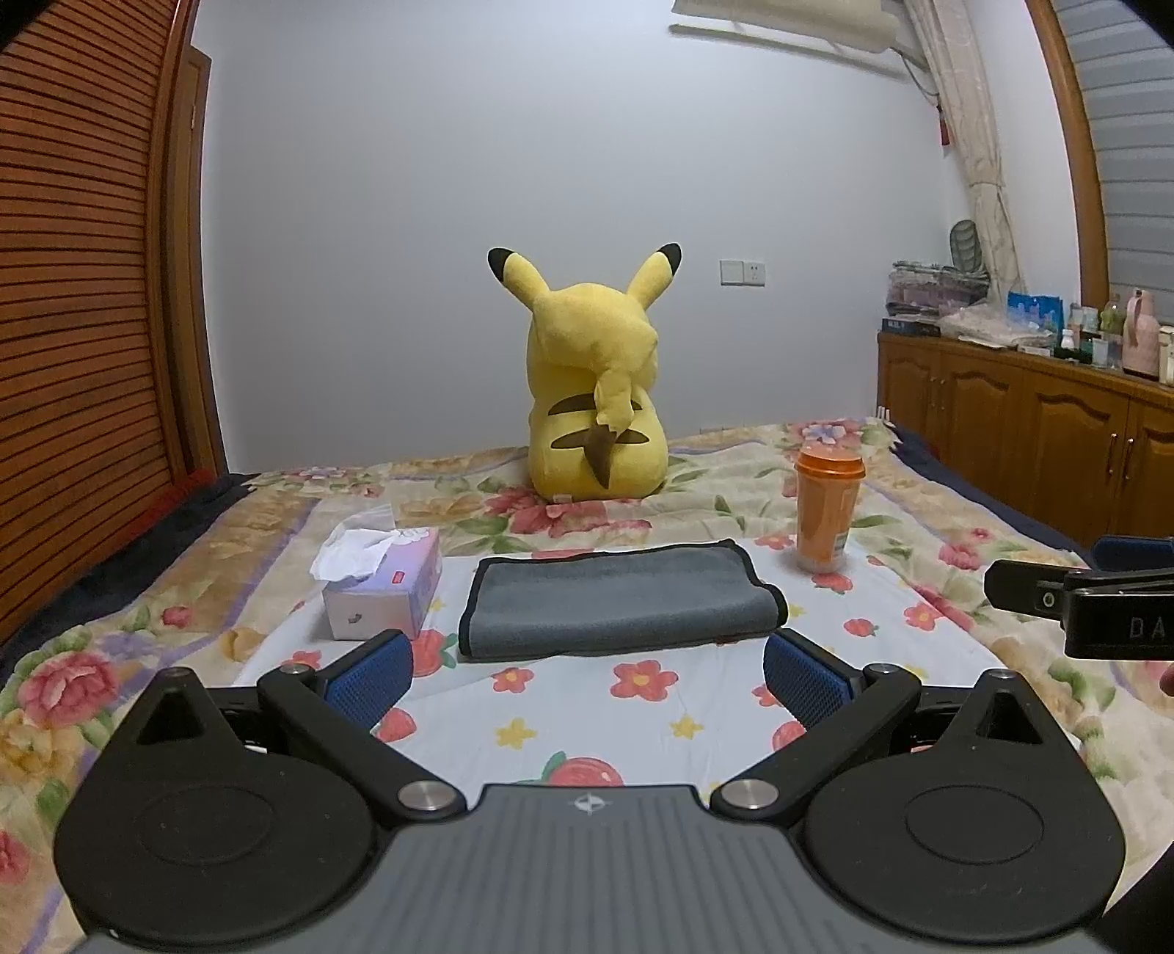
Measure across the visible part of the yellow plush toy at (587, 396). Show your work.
True span ≈ 34.6 cm
Opposite edges: (585, 283), (590, 498)
Span in pixels = √((590 - 585)² + (498 - 283)²) = 215 px
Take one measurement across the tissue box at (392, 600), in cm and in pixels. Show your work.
True span ≈ 7.3 cm
Opposite edges: (377, 567), (410, 638)
Span in pixels = √((410 - 377)² + (638 - 567)²) = 78 px
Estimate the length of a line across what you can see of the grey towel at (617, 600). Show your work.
True span ≈ 29.4 cm
Opposite edges: (464, 612), (777, 588)
Span in pixels = √((777 - 464)² + (612 - 588)²) = 314 px
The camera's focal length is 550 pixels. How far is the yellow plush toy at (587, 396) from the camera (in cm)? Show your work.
Depth = focal length · true span / span in pixels = 550 · 34.6 / 215 = 88.5 cm
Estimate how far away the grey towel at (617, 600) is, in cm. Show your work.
Depth = focal length · true span / span in pixels = 550 · 29.4 / 314 = 51.5 cm
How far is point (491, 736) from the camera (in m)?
0.363
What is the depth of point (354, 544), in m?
0.520
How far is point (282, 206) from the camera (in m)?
1.454
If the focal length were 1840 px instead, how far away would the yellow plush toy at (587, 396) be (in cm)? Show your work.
Depth = focal length · true span / span in pixels = 1840 · 34.6 / 215 = 296.1 cm
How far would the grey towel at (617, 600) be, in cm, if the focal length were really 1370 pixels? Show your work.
Depth = focal length · true span / span in pixels = 1370 · 29.4 / 314 = 128.3 cm
